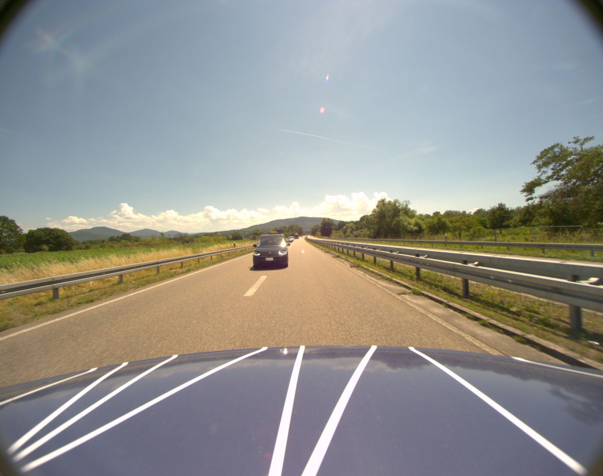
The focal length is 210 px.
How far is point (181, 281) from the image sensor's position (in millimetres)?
8827

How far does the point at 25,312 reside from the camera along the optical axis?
490 centimetres

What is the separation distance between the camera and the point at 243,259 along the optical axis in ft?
56.6

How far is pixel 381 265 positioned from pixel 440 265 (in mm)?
4372

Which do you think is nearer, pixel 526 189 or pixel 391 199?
pixel 526 189

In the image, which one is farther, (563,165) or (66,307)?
(563,165)

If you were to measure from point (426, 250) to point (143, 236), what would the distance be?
6043cm

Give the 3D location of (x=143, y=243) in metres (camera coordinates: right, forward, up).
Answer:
(-38.99, 51.99, -0.83)

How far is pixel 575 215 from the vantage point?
22.0 metres

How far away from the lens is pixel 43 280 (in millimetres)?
7212

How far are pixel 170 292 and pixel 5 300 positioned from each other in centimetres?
316

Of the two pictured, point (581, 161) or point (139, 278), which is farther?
point (581, 161)

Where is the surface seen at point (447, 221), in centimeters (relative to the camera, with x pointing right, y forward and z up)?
(2780, 4067, 357)

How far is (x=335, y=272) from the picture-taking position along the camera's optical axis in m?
9.78

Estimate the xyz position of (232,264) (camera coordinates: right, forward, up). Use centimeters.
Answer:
(-481, 1440, -161)

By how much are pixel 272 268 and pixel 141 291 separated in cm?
563

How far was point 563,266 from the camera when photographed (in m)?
9.27

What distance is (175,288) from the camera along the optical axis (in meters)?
7.55

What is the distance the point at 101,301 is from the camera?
6105mm

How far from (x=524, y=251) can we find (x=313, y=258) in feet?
46.7

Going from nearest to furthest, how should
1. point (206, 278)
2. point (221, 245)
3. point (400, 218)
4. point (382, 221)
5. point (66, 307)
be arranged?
point (66, 307)
point (206, 278)
point (221, 245)
point (400, 218)
point (382, 221)

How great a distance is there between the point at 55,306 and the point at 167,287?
2.69 meters

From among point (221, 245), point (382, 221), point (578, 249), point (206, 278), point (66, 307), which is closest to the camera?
point (66, 307)
